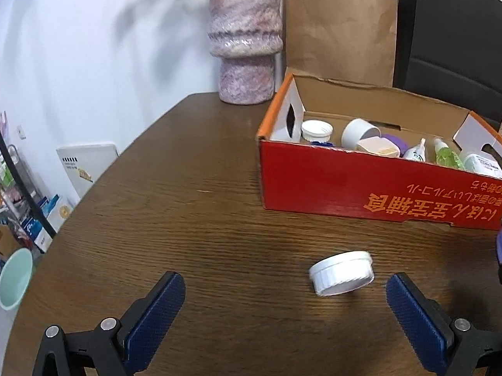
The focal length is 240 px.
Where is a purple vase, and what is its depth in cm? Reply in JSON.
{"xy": [244, 35], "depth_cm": 30.4}
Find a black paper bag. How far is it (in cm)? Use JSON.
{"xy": [457, 35], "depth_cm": 24.7}
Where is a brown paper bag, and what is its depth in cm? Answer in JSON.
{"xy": [341, 28], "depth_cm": 32.4}
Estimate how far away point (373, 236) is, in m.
0.19
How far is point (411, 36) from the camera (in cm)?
27.9
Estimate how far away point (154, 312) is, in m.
0.07
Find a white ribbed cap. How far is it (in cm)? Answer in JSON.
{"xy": [342, 272], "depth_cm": 12.9}
